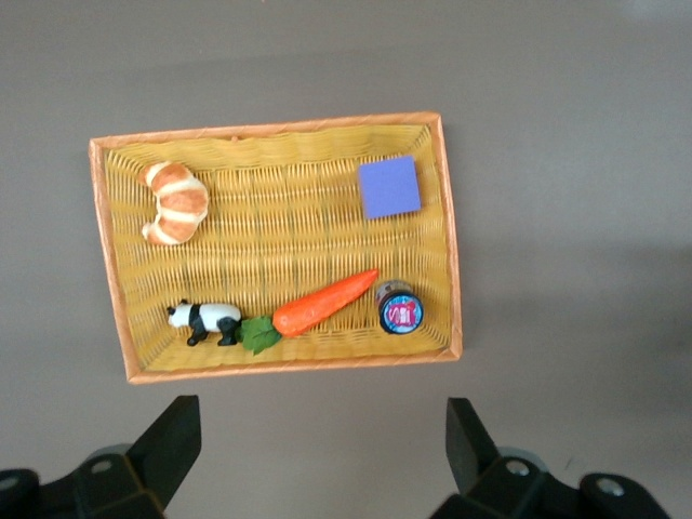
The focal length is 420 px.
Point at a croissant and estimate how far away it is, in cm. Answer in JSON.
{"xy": [181, 195], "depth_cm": 47.3}
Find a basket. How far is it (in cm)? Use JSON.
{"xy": [287, 231], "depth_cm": 52.6}
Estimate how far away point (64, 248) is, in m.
0.531
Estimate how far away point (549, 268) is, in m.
0.540
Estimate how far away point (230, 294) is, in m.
0.533
